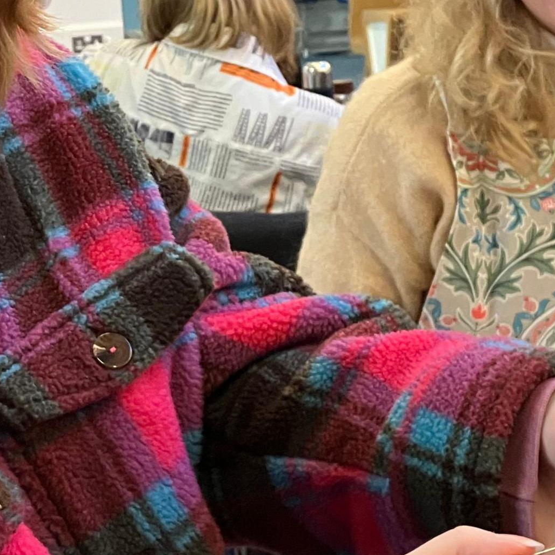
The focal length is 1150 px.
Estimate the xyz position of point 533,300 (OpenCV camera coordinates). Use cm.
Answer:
(32, 3, 148)

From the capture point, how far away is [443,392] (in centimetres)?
88

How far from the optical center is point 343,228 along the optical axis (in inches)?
60.6

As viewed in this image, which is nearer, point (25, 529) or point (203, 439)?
point (25, 529)

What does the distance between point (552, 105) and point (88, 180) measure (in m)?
0.79

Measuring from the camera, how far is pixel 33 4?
902 millimetres

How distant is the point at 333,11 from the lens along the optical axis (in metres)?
9.08

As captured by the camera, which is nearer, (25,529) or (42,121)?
(25,529)

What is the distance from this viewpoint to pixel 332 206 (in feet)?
5.07

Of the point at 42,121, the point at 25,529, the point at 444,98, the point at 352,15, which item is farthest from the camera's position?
the point at 352,15

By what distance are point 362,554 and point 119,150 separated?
0.38m

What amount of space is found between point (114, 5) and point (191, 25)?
1053 mm

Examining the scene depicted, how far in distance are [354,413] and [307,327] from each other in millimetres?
85

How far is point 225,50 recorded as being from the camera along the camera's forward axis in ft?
8.57

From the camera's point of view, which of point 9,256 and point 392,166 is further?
point 392,166

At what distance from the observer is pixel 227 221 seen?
1987 millimetres

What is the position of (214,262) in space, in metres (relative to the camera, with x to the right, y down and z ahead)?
(-0.05, -0.01, 0.97)

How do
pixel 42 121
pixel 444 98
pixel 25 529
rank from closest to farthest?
pixel 25 529 < pixel 42 121 < pixel 444 98

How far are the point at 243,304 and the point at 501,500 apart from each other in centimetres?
26

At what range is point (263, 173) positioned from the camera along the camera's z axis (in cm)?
253

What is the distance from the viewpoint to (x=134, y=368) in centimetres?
83

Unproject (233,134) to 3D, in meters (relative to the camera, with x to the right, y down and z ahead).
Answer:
(-0.10, -0.32, 2.53)

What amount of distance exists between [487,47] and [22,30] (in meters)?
0.76
